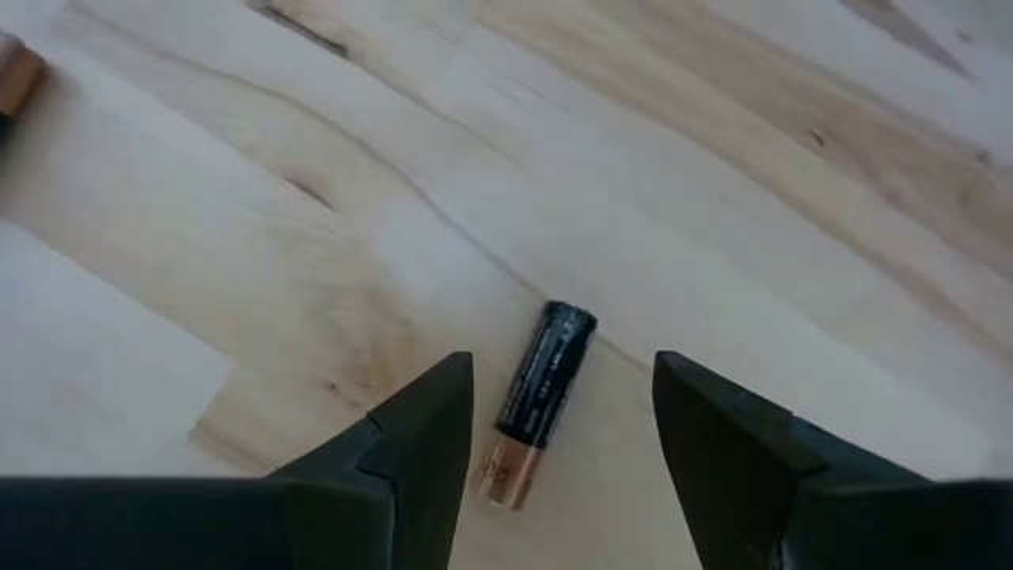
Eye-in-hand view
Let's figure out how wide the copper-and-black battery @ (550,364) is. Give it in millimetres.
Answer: About 13 mm.
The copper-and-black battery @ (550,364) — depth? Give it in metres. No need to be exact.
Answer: 0.12 m from the camera.
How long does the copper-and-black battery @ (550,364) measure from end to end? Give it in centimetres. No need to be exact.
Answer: It comes to about 5 cm.
